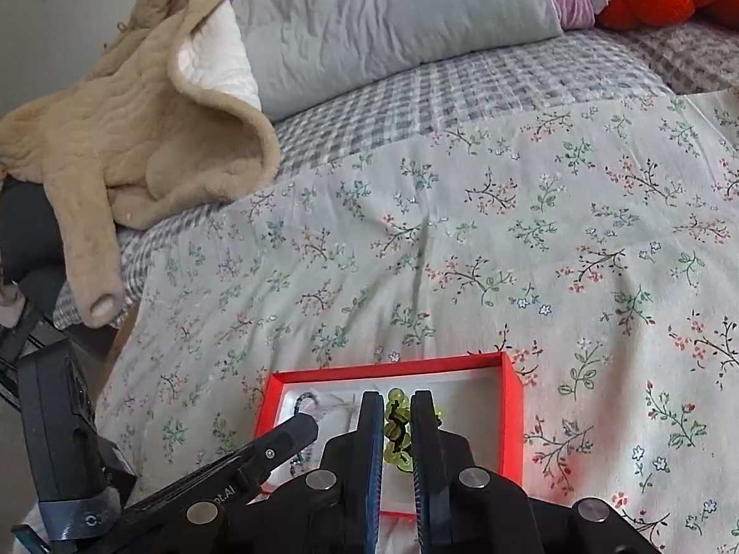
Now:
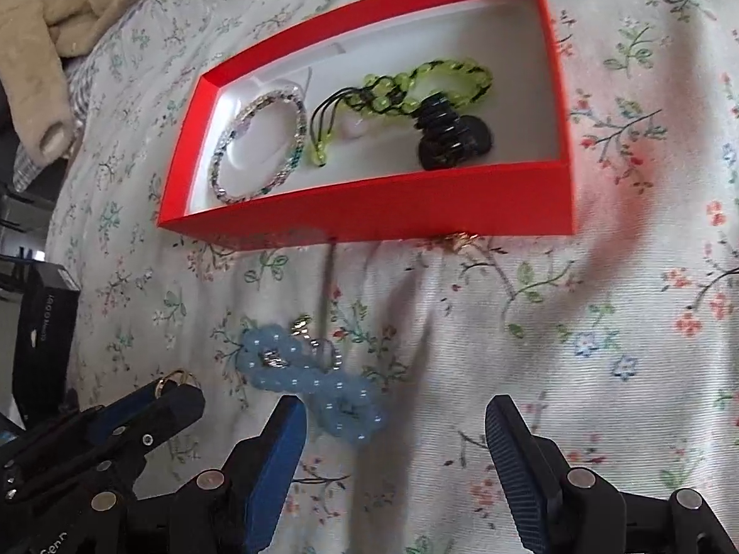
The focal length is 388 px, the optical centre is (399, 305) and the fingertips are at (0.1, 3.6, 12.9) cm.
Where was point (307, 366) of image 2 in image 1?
out of view
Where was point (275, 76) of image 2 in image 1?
[328, 391]
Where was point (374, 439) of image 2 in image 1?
out of view
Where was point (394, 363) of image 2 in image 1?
out of view
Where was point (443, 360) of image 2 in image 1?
out of view
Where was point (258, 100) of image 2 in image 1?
[315, 405]
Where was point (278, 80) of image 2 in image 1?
[330, 394]
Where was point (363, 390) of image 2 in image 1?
out of view
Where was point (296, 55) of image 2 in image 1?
[344, 382]
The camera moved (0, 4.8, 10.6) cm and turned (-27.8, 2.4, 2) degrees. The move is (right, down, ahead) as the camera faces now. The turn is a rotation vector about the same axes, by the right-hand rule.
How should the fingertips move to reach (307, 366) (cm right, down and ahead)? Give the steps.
Match in image 1: out of view, so can't triangulate
Estimated depth ≈ 17.9 cm
Right of the camera ≈ -4.4 cm
Down from the camera ≈ 2.9 cm
From the fingertips = (right, down, depth) − fingertips = (-4.4, 2.9, 17.9) − (0.1, 3.6, 12.9) = (-4.5, -0.7, 5.0) cm
Between the fingers? no
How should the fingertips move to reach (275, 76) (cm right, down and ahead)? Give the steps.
Match in image 1: (328, 391)
Lens distortion: too large to triangulate
Estimated depth ≈ 16.9 cm
Right of the camera ≈ -6.4 cm
Down from the camera ≈ -12.0 cm
From the fingertips = (right, down, depth) − fingertips = (-6.4, -12.0, 16.9) − (0.1, 3.6, 12.9) = (-6.5, -15.6, 4.0) cm
Between the fingers? no
